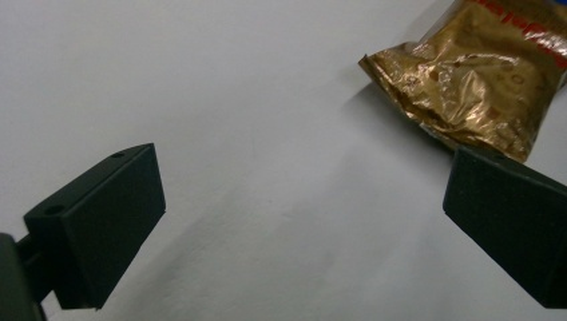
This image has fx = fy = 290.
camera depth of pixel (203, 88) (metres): 0.163
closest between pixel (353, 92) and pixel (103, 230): pixel (103, 230)
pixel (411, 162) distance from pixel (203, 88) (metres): 0.120
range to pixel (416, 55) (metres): 0.145
